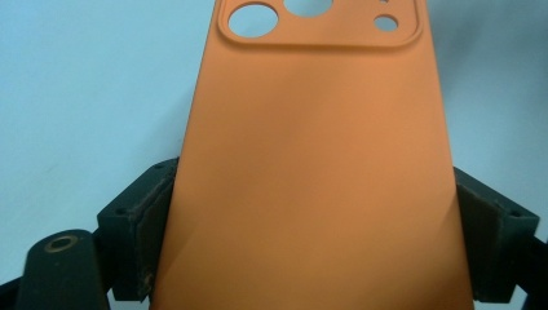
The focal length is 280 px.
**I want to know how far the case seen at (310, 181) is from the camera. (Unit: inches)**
2.7 in

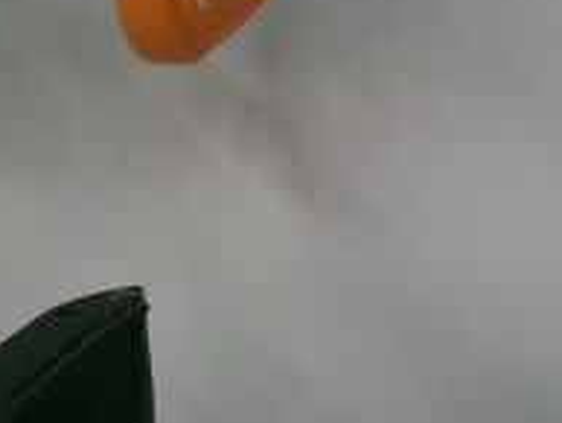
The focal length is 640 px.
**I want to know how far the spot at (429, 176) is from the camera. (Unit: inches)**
7.2 in

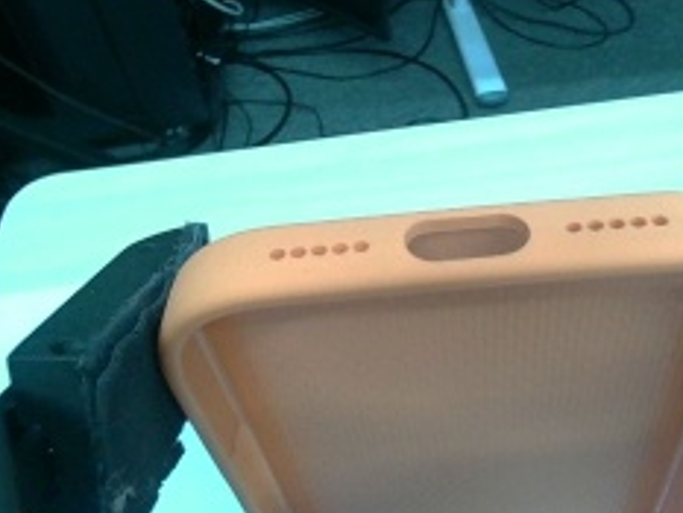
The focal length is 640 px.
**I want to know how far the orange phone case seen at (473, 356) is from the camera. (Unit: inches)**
3.1 in

